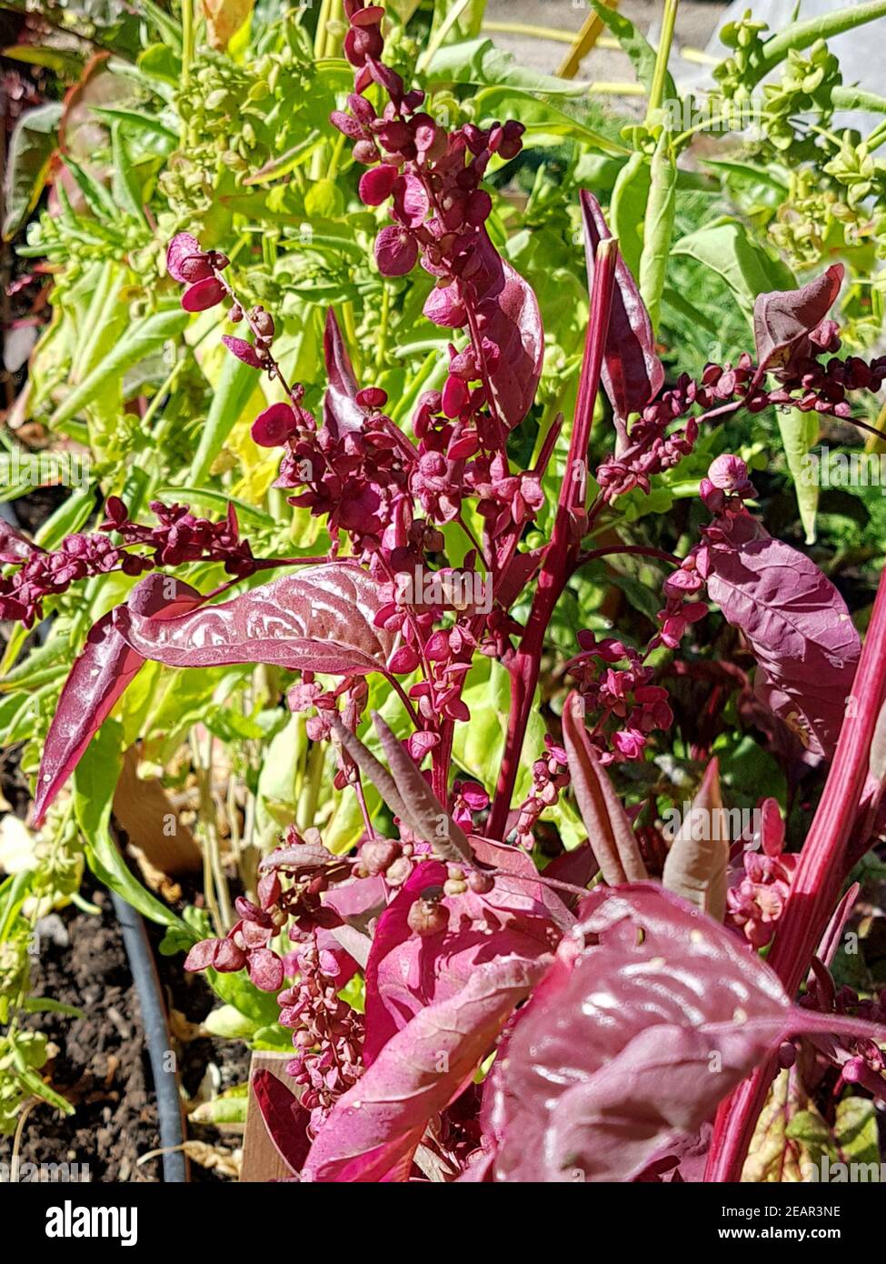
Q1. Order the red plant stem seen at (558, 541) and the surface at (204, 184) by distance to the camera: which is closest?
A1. The red plant stem seen at (558, 541).

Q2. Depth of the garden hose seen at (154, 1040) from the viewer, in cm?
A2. 96.3 cm.

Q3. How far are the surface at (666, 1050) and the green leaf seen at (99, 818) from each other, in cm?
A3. 42.5 cm.

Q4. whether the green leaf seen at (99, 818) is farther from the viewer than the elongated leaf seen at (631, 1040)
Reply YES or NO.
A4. YES.

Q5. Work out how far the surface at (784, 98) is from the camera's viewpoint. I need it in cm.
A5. 67.1 cm.

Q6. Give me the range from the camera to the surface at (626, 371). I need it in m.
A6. 0.565 m.

